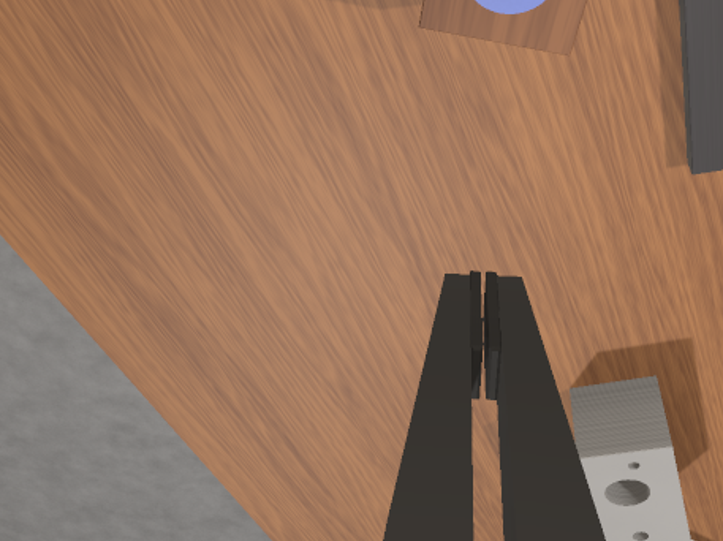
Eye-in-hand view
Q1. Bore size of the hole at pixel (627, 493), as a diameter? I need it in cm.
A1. Approx. 2.7 cm.

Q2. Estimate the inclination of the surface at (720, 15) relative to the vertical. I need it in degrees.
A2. Approx. 90 deg.

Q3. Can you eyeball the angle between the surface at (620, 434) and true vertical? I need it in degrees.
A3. Approx. 0 deg.

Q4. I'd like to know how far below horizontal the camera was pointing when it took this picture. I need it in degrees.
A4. Approx. 48 deg.

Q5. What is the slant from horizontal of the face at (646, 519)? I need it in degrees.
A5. Approx. 0 deg.

